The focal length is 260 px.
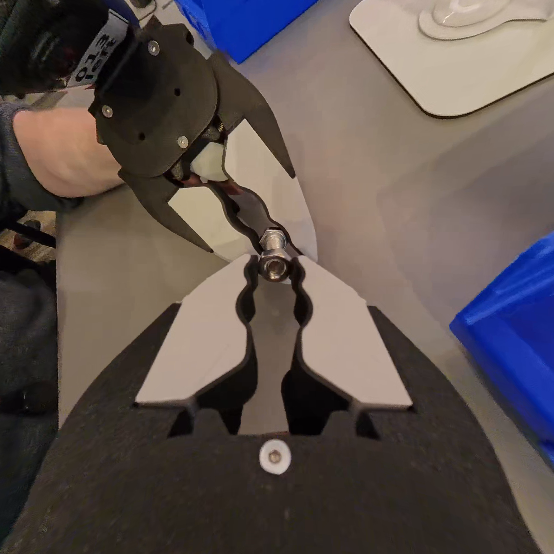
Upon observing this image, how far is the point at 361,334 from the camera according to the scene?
0.081 meters

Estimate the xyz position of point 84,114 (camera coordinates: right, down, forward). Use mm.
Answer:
(-206, -173, 273)

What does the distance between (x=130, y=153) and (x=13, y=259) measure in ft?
1.691

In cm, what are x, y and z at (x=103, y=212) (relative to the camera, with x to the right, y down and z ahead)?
(-24.4, -9.0, 35.7)

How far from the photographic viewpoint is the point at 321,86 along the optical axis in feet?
0.959

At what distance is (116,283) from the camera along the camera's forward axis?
298mm

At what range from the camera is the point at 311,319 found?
86mm

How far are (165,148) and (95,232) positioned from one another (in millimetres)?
278

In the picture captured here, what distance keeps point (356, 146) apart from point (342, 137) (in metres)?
0.021

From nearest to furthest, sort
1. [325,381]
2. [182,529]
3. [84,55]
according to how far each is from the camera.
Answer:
[182,529] < [325,381] < [84,55]

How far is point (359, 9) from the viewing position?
0.309 m

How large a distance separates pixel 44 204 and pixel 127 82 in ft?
1.039

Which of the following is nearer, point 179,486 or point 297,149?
point 179,486

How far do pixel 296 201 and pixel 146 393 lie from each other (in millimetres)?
123

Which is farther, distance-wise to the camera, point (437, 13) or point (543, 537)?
point (437, 13)

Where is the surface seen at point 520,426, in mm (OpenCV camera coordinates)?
(135, 83, 142)

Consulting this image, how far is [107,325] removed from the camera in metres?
0.279

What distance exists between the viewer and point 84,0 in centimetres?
7.9

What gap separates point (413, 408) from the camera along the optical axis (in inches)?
2.43

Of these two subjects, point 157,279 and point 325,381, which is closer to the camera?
point 325,381

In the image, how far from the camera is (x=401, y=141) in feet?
0.759

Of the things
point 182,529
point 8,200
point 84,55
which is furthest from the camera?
point 8,200

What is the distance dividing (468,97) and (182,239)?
29.5cm
